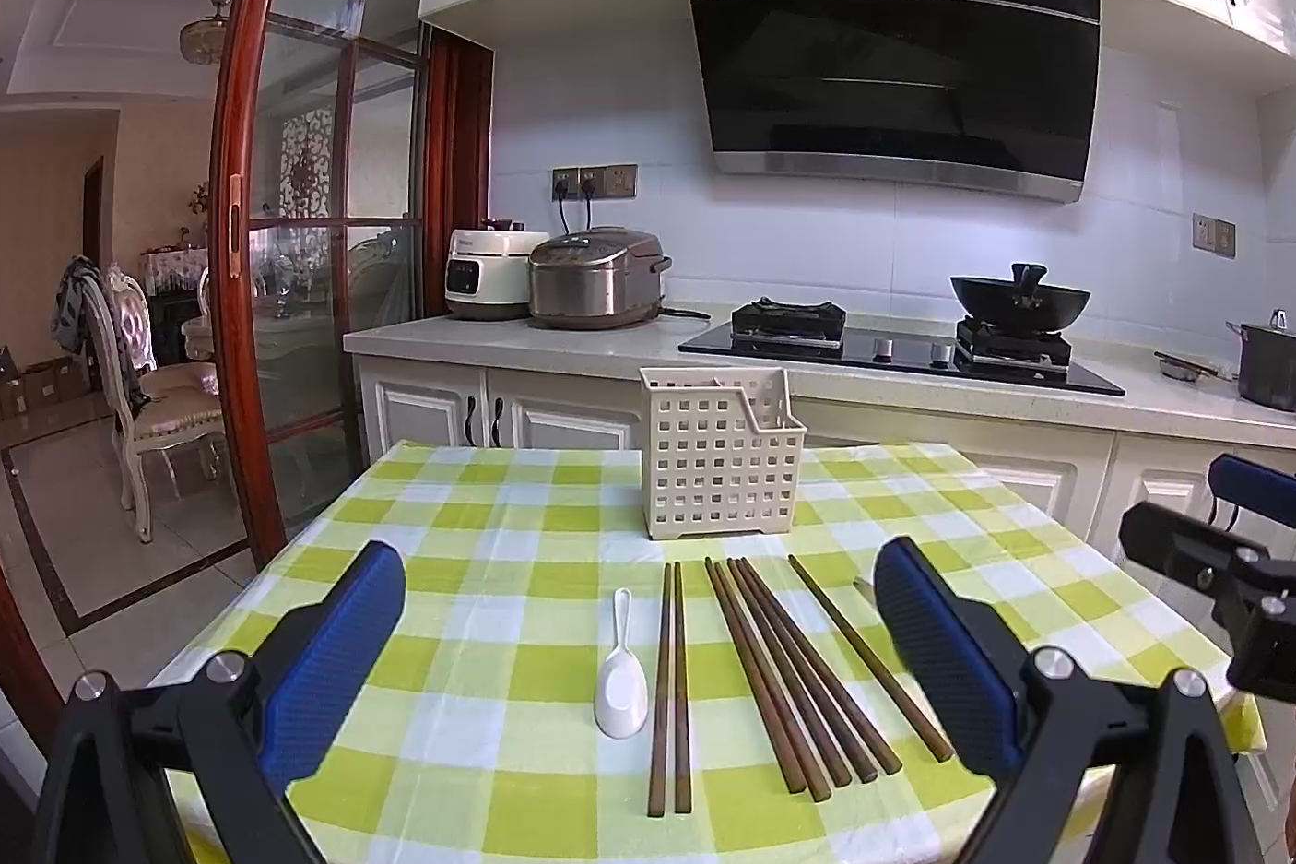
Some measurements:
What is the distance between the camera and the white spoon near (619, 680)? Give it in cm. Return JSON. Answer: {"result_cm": 30.8}
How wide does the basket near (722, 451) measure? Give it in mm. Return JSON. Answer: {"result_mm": 146}
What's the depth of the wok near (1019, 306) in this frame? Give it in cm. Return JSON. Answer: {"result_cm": 83.9}
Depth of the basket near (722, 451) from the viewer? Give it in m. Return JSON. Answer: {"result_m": 0.501}
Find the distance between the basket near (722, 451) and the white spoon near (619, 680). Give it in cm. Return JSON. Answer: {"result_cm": 24.2}
